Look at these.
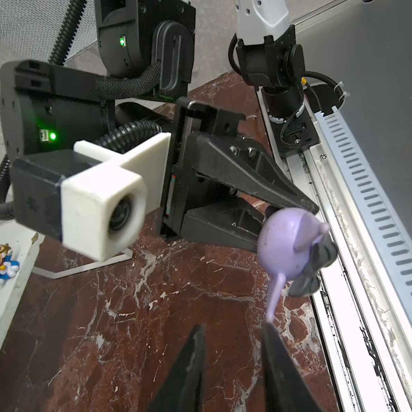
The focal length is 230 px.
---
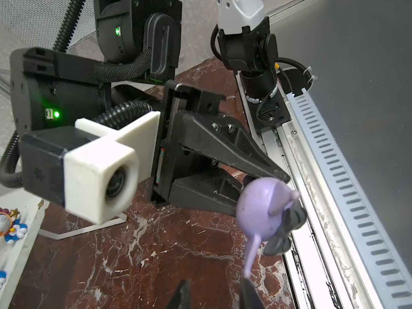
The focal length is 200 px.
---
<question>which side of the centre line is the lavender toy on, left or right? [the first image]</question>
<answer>right</answer>
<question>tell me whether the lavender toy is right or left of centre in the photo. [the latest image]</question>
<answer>right</answer>
